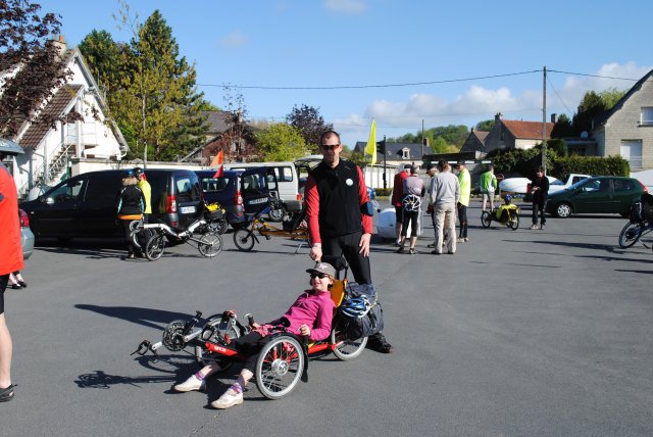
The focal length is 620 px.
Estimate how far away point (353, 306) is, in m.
5.469
